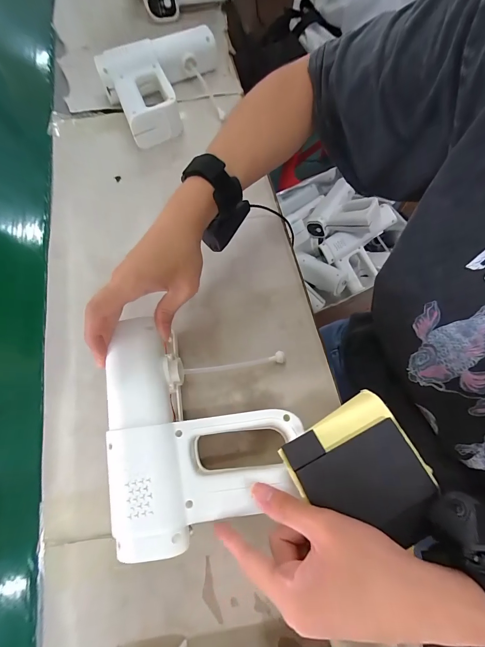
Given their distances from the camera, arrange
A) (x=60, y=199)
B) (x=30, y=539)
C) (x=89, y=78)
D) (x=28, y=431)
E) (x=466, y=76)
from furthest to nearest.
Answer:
(x=89, y=78)
(x=60, y=199)
(x=28, y=431)
(x=30, y=539)
(x=466, y=76)

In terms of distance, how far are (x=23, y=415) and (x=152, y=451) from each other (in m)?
0.244

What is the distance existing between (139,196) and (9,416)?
0.360 metres

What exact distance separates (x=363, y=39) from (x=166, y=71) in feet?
1.253

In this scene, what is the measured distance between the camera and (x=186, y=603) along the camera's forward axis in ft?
0.942

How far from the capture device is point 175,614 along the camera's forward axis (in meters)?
0.285

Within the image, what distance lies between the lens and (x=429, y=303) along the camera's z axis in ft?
1.107

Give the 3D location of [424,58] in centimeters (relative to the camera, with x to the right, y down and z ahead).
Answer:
(14.2, -20.6, 23.2)

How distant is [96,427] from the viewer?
346 millimetres

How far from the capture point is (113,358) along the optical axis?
0.289m

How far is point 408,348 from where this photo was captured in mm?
376

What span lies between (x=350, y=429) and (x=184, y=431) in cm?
14.7

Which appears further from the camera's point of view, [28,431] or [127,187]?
[127,187]

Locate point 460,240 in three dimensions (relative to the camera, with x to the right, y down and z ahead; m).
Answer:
(0.201, -0.076, 0.275)

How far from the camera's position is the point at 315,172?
33.82 inches

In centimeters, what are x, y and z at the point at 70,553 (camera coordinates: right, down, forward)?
(-17.2, 23.0, 30.1)

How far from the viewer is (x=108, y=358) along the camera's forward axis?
0.289 meters

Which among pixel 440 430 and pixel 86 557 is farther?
pixel 440 430

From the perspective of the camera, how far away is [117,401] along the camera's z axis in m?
0.278

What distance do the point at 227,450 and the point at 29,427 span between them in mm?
265

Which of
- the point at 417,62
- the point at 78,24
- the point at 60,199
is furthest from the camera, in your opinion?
the point at 78,24

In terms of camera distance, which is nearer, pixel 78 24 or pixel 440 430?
pixel 440 430

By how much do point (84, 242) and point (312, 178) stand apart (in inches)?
26.81
